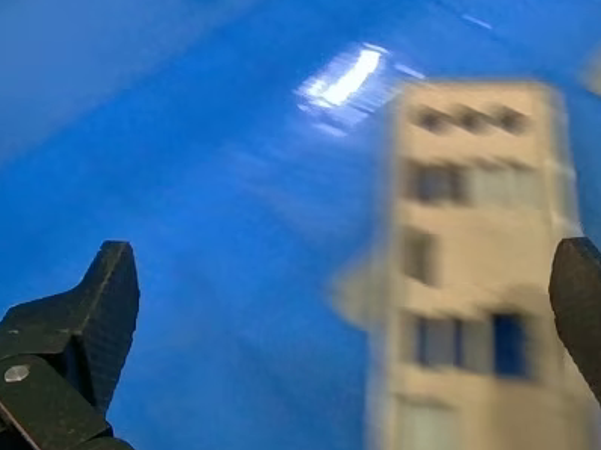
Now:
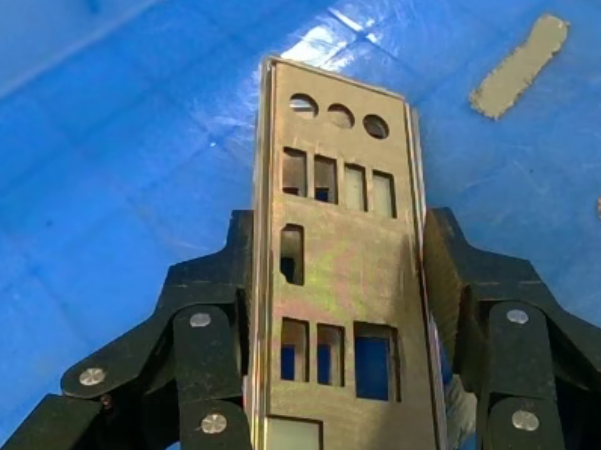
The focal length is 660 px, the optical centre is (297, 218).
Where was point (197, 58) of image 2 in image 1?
[312, 46]
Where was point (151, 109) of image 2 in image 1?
[270, 96]
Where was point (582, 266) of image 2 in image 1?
out of view
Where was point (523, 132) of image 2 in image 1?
out of view
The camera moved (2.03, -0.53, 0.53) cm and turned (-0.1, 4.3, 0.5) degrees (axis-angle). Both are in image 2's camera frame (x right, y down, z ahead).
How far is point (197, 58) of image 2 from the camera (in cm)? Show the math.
Same point in image 1: (312, 46)
Lens distortion: small
Without the rotation = (312, 46) rotated by (0.1, -4.3, -0.5) degrees = (261, 45)
Parallax in x = 261 - 197 = 64 px
Pixels from centre = 261 - 297 = -36 px
Depth = (focal length × move right - pixels from centre × move ahead) / parallax = (660 × 2.03 - (-36) × 0.53) / 64 = (1339.8 - (-19.08)) / 64 = 1358.88 / 64 = 21.2 cm
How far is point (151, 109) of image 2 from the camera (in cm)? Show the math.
Same point in image 1: (270, 96)
Lens distortion: small
Without the rotation = (270, 96) rotated by (0.1, -4.3, -0.5) degrees = (219, 95)
Parallax in x = 219 - 151 = 68 px
Pixels from centre = 219 - 297 = -78 px
Depth = (focal length × move right - pixels from centre × move ahead) / parallax = (660 × 2.03 - (-78) × 0.53) / 68 = (1339.8 - (-41.34)) / 68 = 1381.14 / 68 = 20.3 cm
